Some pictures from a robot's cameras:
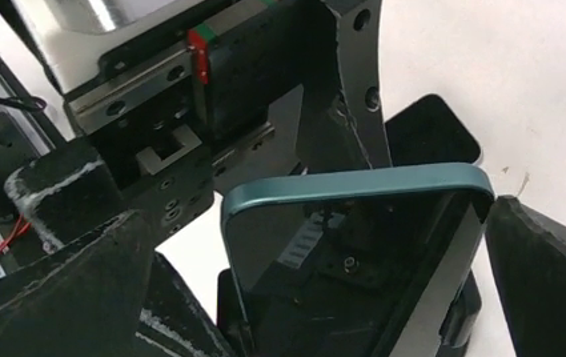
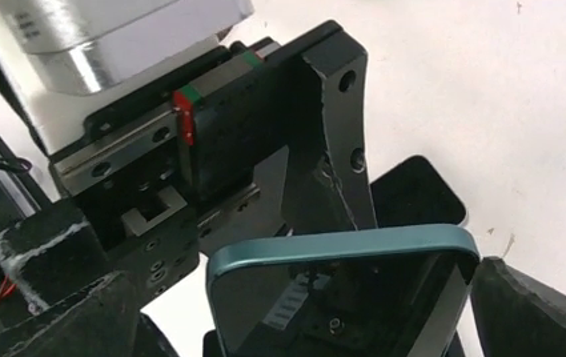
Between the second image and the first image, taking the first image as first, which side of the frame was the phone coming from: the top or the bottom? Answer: the top
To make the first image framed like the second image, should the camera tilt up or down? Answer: up
